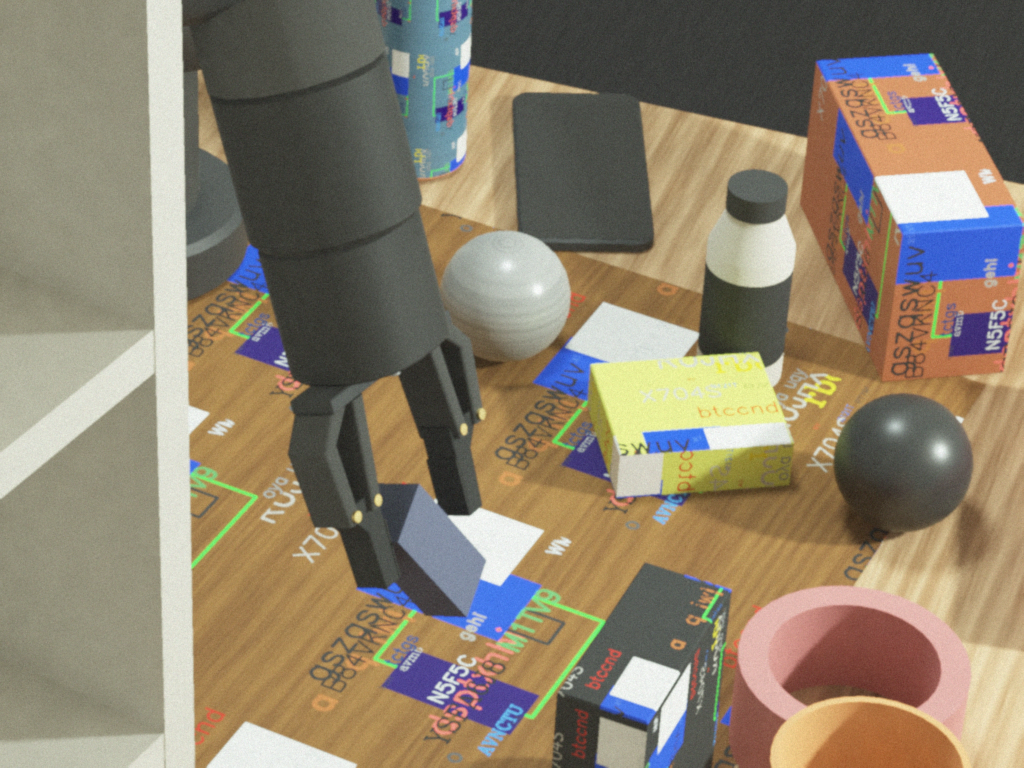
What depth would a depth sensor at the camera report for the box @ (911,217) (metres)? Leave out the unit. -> 1.64
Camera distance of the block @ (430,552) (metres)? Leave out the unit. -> 1.32
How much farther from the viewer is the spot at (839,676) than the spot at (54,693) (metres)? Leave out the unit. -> 0.31
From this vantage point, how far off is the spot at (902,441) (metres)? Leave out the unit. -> 1.55
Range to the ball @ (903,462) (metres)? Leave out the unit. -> 1.54
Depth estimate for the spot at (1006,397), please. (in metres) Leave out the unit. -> 1.68
